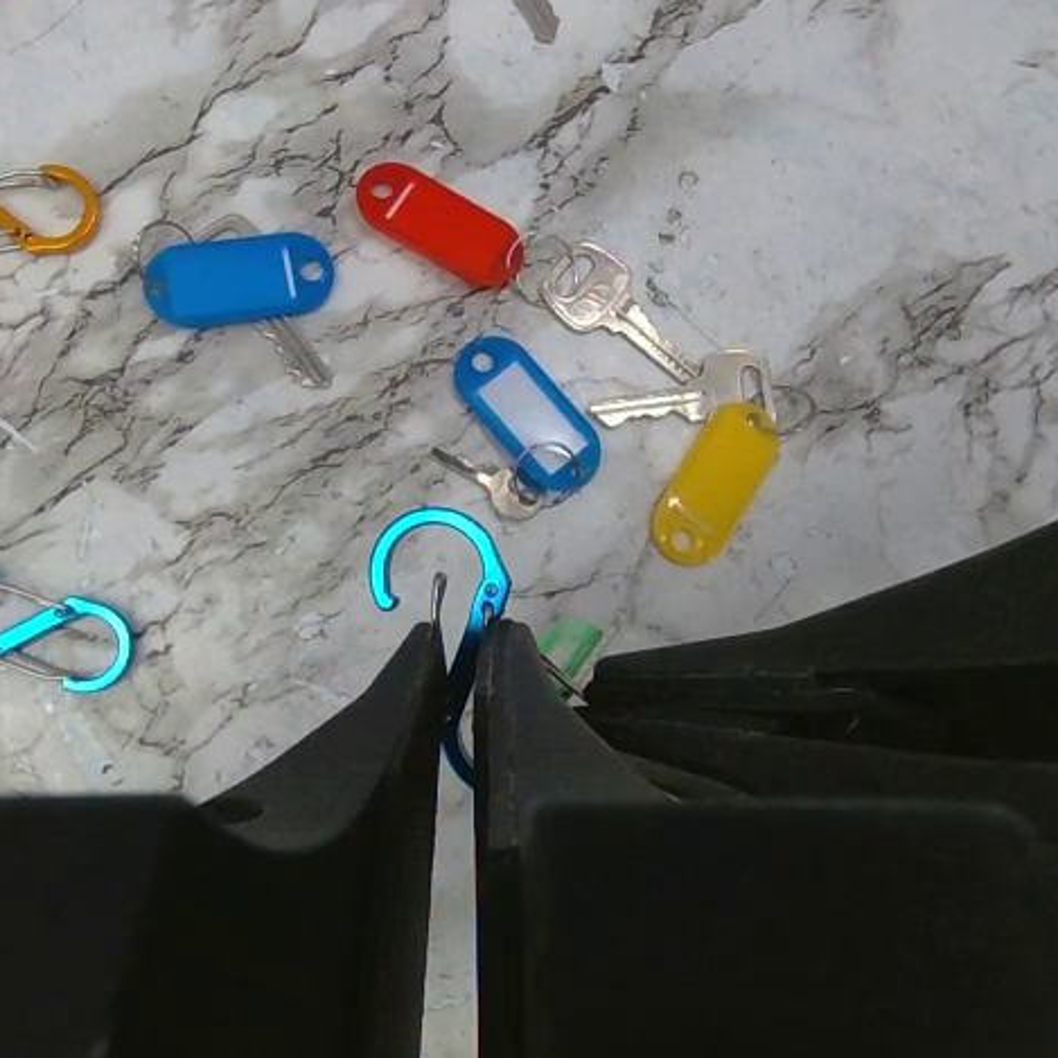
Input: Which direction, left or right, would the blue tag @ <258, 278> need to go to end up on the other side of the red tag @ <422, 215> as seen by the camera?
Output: right
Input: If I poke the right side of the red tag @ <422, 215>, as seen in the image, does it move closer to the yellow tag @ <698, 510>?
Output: no
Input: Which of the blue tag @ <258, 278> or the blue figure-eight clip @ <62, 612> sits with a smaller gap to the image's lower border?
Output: the blue figure-eight clip
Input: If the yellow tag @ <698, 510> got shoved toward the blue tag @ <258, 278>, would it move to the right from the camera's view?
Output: no
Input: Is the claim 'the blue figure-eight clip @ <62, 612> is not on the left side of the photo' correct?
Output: no
